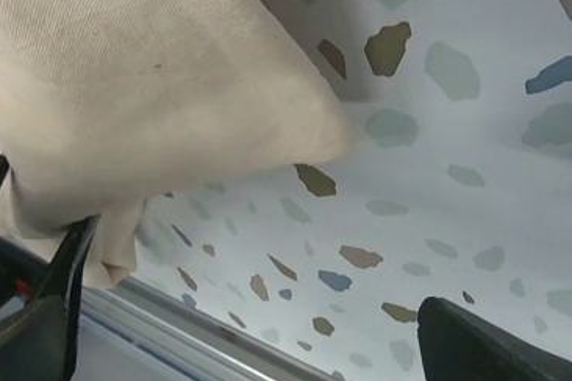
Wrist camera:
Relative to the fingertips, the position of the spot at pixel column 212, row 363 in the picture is lower.
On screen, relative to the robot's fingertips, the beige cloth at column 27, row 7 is higher.
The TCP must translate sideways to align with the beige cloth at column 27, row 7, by 5.6 centimetres left.
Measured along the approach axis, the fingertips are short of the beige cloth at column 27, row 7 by 6.6 centimetres.
